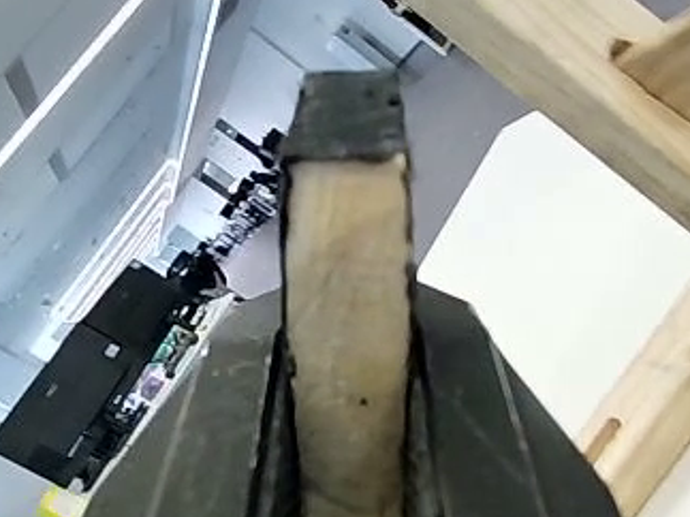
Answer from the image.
The z-distance from the camera to the surface at (377, 353) is 69 millimetres.
Seen from the camera, the surface at (577, 268) lies at a depth of 422 millimetres.
The distance from the surface at (639, 515) to the surface at (377, 353) is 245 millimetres.
From the viewpoint of this photo, the surface at (434, 347) is 75 millimetres away.
